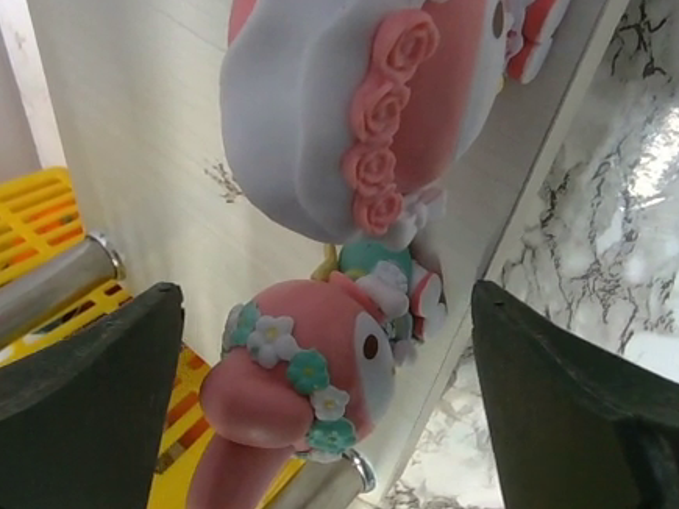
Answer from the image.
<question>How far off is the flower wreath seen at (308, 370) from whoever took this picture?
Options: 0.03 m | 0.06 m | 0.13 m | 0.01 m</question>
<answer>0.13 m</answer>
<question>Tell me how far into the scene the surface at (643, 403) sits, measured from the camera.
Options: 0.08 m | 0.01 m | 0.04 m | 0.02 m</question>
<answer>0.08 m</answer>
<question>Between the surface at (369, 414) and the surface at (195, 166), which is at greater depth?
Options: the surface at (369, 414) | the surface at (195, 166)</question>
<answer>the surface at (195, 166)</answer>
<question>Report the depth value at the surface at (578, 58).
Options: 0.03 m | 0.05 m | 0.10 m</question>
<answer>0.10 m</answer>
